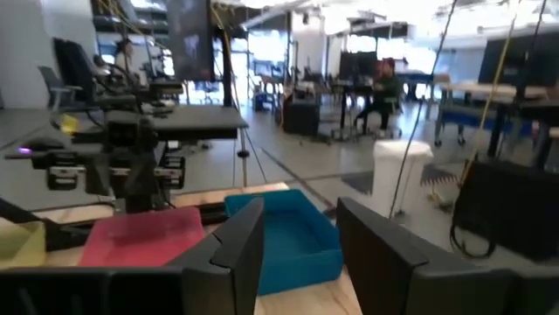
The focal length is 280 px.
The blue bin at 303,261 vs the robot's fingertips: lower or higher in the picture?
The blue bin at 303,261 is lower in the picture.
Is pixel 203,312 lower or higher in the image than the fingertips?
Pixel 203,312 is lower in the image.
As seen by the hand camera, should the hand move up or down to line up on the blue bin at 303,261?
It has to go down to point at the blue bin at 303,261.
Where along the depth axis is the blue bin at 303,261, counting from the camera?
The camera is 0.449 metres from the blue bin at 303,261.
